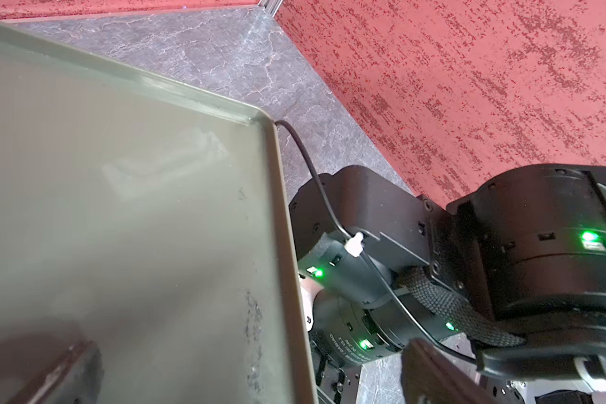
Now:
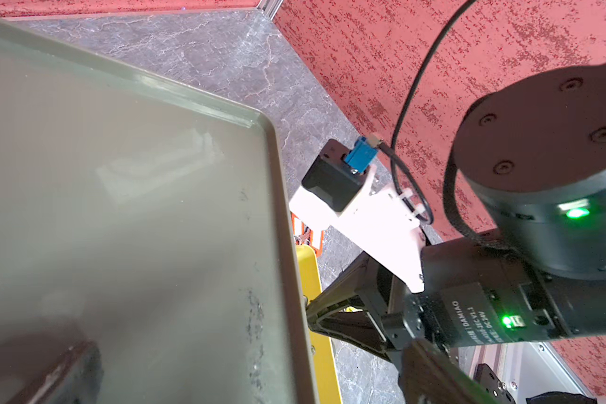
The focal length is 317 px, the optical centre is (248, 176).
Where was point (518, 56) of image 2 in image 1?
[524, 48]
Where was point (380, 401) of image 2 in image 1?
[385, 400]
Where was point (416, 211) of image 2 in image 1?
moved
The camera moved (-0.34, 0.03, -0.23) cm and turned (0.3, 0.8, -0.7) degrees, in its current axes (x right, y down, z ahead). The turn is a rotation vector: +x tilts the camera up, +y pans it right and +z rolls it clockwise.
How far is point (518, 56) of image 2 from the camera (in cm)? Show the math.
Same point in image 1: (524, 48)
Lens distortion: small, but non-square pixels can throw off triangulation
Depth by eye ≈ 50.7 cm
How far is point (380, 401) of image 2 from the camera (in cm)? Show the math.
Same point in image 1: (385, 400)
Lens distortion: small, but non-square pixels can throw off triangulation
Depth by eye ≈ 38.0 cm
